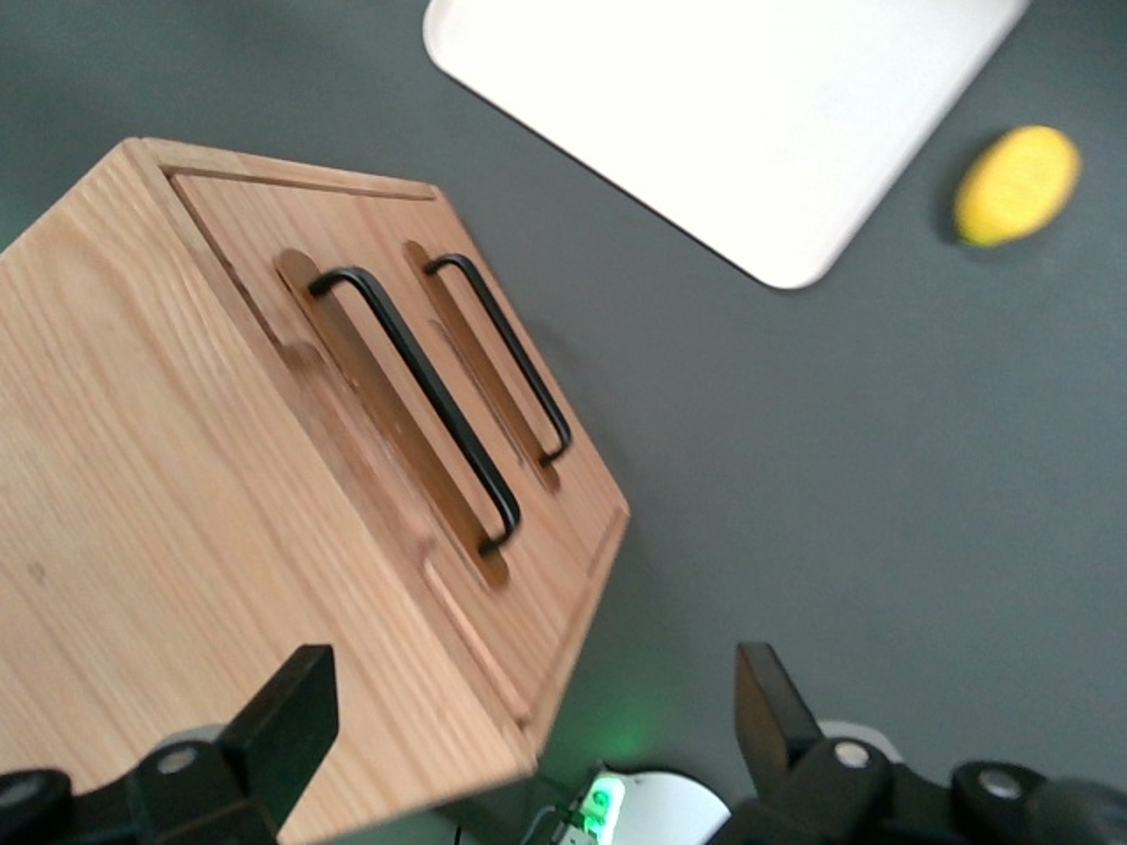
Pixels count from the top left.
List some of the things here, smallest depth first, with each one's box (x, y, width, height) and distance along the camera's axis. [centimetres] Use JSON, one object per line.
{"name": "wooden cabinet", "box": [0, 141, 627, 699], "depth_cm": 29.0}
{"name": "yellow lemon", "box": [954, 125, 127, 121], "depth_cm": 45.6}
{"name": "white tray", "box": [424, 0, 604, 289], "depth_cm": 51.5}

